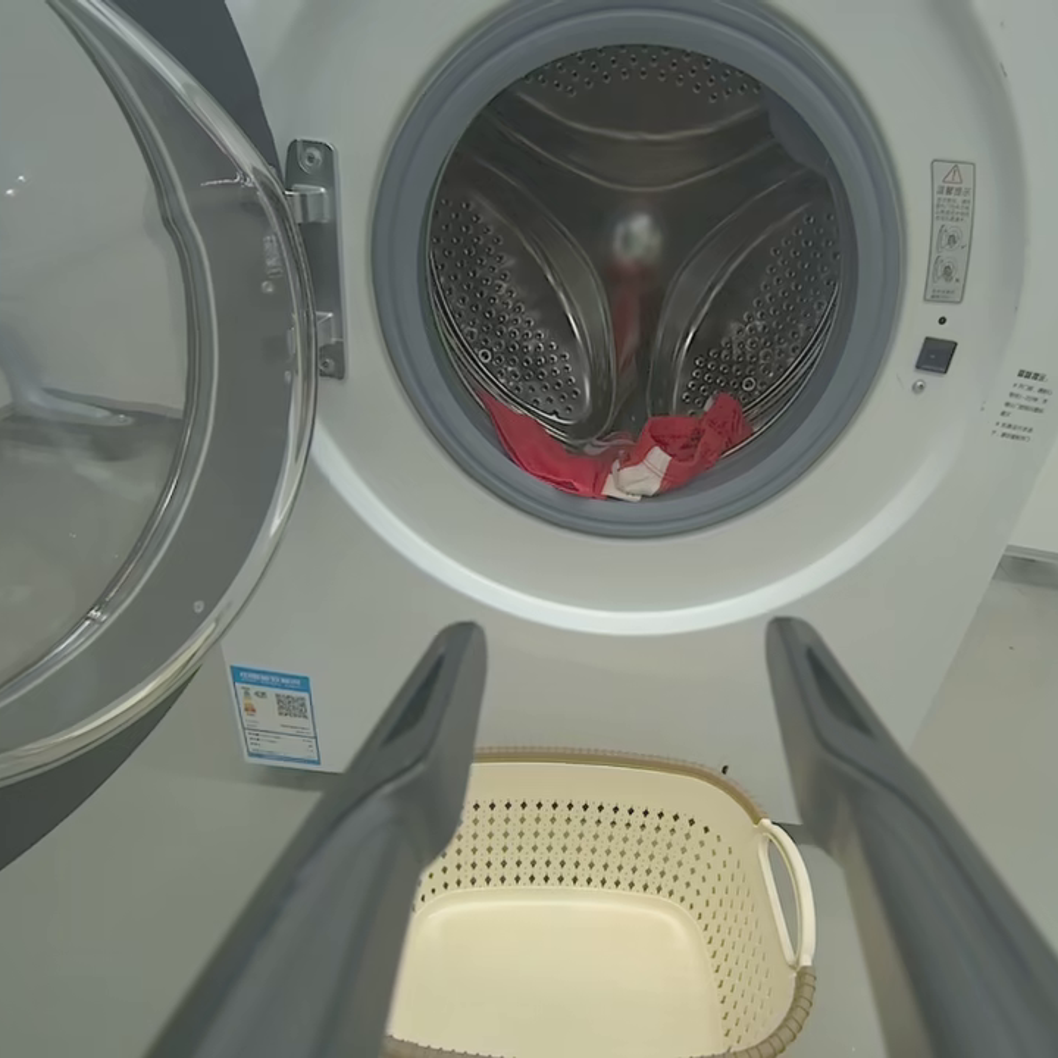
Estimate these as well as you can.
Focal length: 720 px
How far is the basket at (x=595, y=942) from the white label tag at (x=276, y=703) (cm)?
Roughly 31.3 cm in a straight line.

How far does the camera sit from the basket (cm)?
That's 54.5 cm.

I'm wondering whether the white label tag at (x=276, y=703) is less wide than 2.6 cm. Reply YES or NO.
NO

the depth at the white label tag at (x=276, y=703) (cm)?
Its depth is about 58.1 cm.

